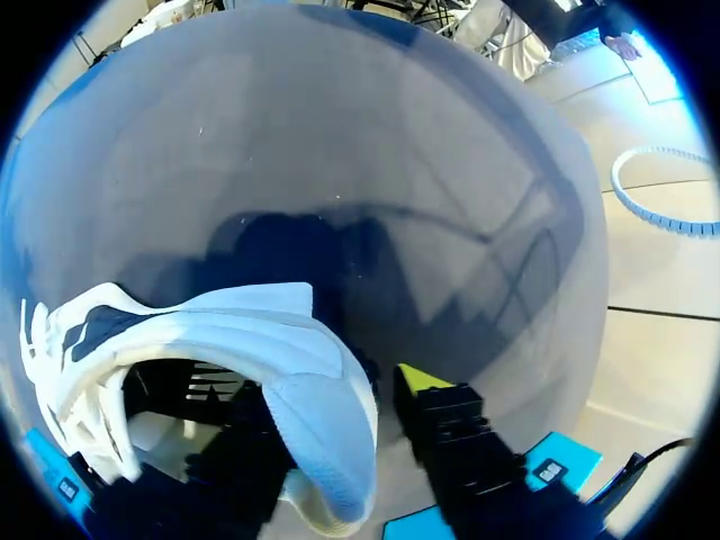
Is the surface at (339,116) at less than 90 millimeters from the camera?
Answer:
no
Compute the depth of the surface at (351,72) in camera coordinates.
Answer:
152 millimeters, roughly.
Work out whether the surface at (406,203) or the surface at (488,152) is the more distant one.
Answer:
Looks like the surface at (488,152).
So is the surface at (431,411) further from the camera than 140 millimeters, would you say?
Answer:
no
